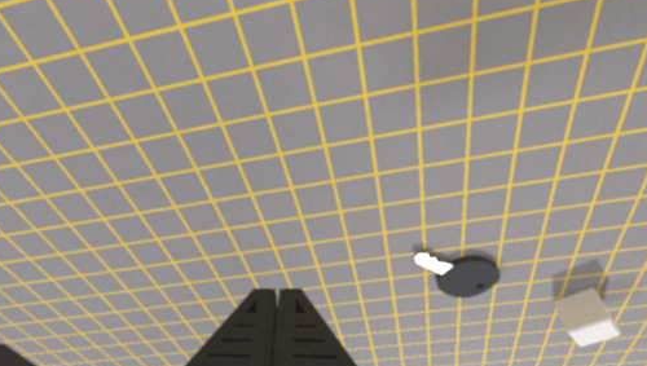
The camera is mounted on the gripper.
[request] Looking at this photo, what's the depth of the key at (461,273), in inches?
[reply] 7.9 inches
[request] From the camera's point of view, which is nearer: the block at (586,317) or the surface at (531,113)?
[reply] The surface at (531,113)
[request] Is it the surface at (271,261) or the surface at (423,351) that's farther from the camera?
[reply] The surface at (423,351)
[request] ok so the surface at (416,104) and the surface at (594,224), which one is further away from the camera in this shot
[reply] The surface at (594,224)
